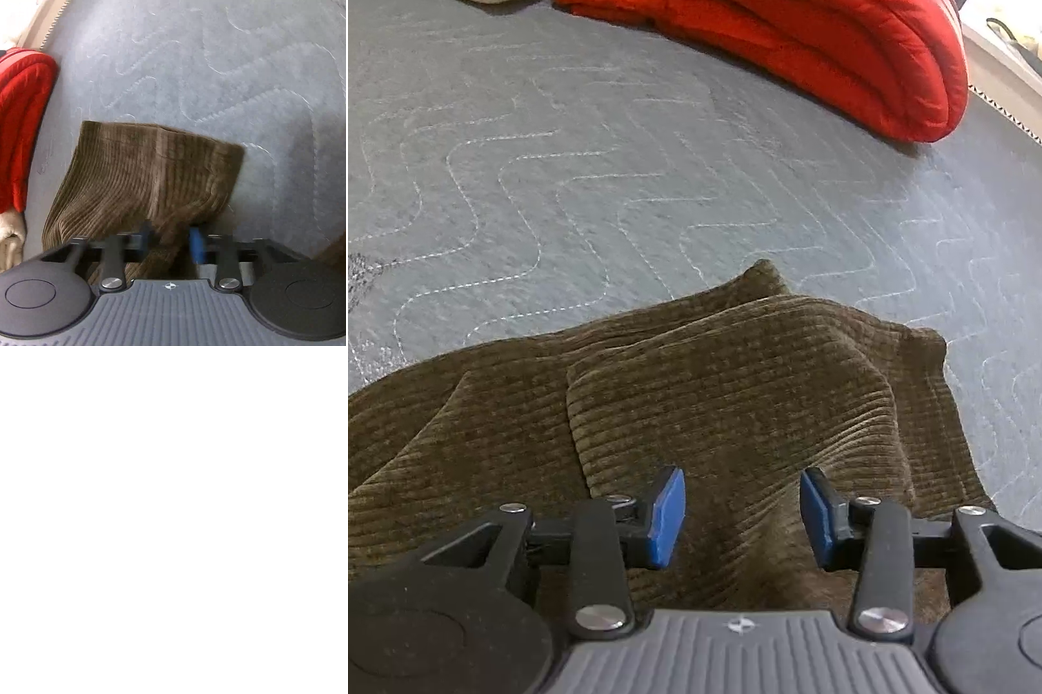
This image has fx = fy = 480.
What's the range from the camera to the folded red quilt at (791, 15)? 48.8 centimetres
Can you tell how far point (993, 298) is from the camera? 55.3 centimetres
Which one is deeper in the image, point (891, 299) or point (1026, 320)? Point (1026, 320)
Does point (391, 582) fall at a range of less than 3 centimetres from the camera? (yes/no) No
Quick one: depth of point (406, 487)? 24.1 centimetres
